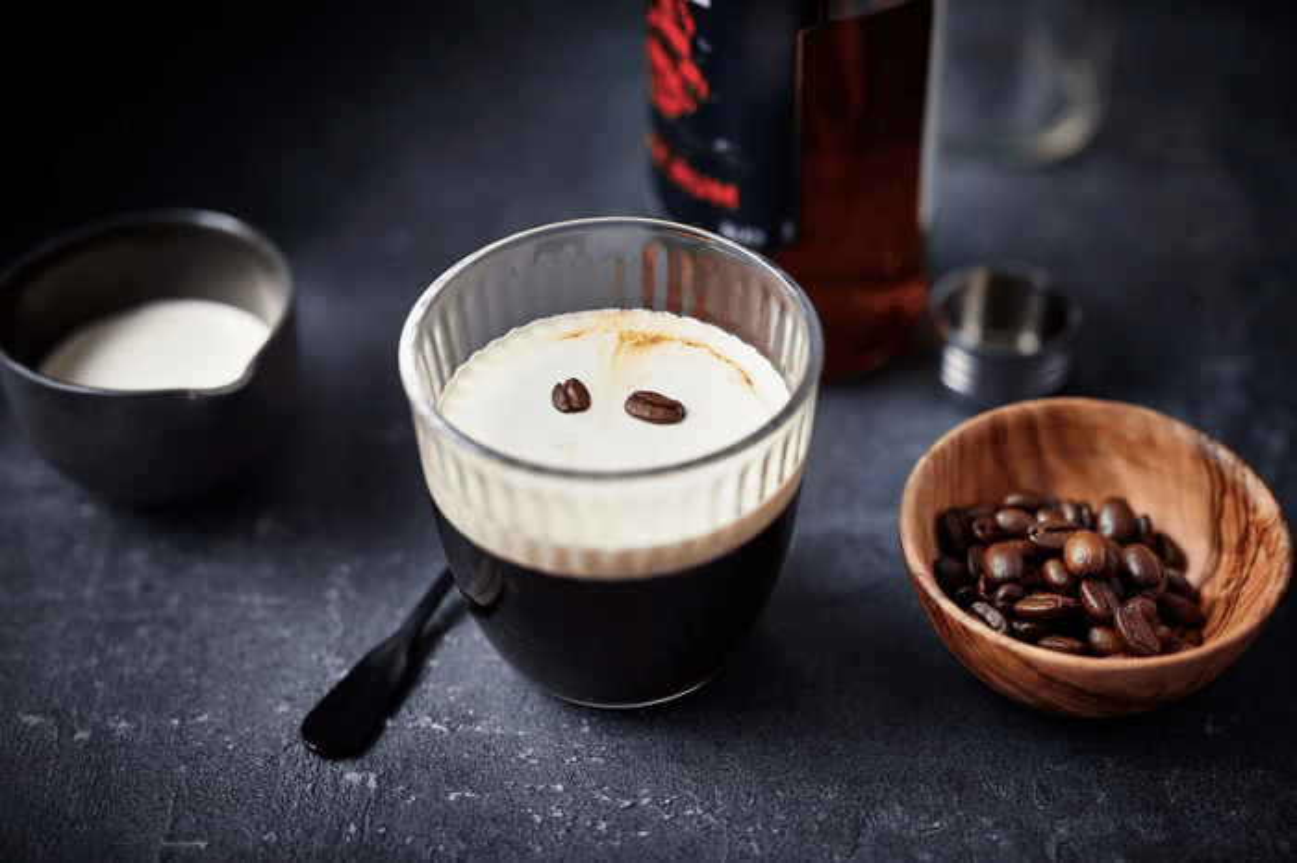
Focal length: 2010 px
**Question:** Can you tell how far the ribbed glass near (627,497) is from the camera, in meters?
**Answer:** About 0.366 meters

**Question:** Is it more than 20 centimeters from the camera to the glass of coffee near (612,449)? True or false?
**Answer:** True

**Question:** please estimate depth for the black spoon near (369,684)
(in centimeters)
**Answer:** About 42.3 centimeters

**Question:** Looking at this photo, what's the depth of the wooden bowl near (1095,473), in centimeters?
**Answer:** About 44.5 centimeters

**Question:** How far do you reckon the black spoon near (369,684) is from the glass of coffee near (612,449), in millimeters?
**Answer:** About 81 millimeters

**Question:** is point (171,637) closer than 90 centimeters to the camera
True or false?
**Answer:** True

